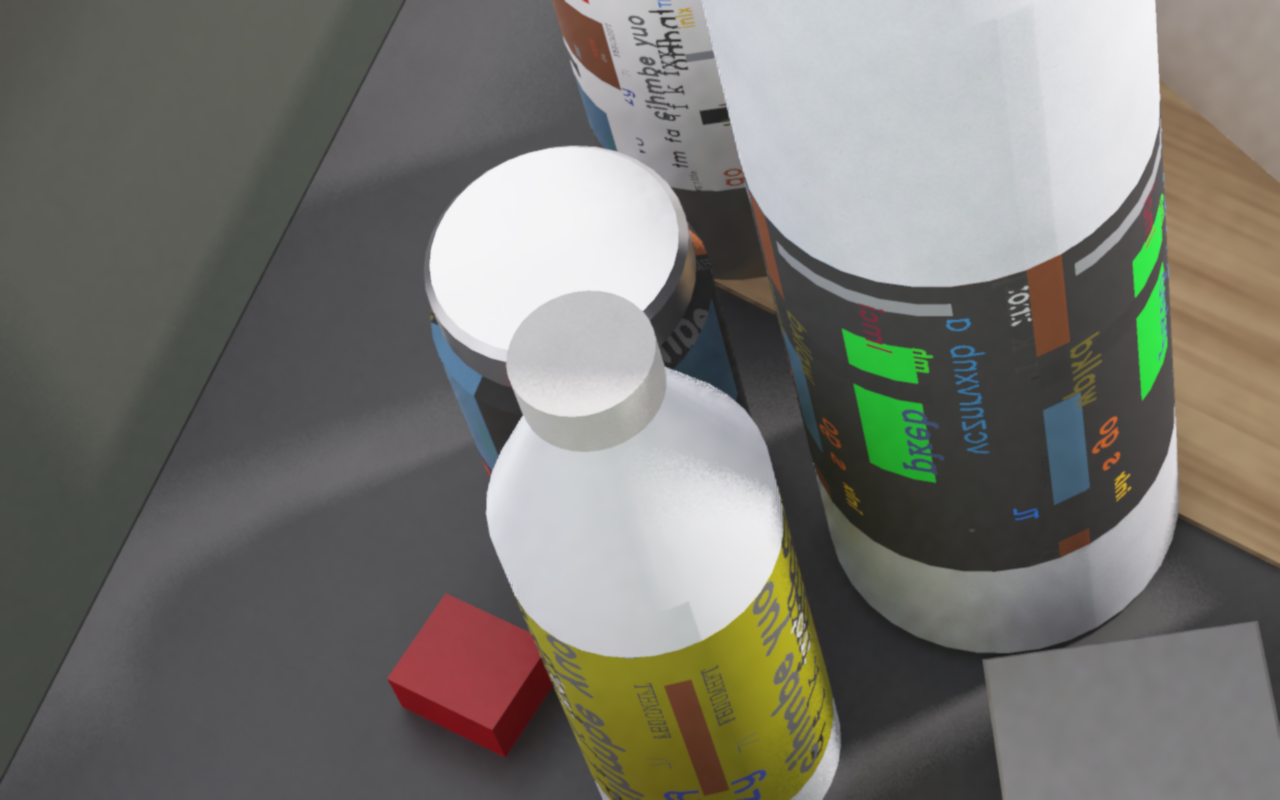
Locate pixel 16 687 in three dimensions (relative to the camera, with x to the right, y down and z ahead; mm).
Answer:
(-192, 88, 902)

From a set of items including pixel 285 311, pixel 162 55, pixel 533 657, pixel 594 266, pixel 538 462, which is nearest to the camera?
pixel 538 462

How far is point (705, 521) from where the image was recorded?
1.967 ft

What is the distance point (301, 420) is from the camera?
79.5 cm

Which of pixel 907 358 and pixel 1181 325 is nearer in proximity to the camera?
pixel 907 358

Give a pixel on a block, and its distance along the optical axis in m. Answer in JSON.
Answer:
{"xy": [472, 675], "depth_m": 0.725}

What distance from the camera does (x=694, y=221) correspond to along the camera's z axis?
0.77m

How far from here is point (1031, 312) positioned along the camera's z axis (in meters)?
0.60

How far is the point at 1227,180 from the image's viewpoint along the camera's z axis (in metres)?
0.78

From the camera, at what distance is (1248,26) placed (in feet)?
2.43

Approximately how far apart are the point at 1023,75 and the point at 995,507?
0.480 feet

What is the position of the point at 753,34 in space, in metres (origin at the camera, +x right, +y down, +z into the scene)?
(0.021, -0.068, 0.546)

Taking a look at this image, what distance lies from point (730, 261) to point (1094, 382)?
0.17 m

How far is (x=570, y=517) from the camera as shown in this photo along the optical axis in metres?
0.59

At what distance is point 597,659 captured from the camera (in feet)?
2.04

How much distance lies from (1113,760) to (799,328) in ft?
0.39

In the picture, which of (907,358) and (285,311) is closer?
(907,358)

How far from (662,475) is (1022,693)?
120 mm
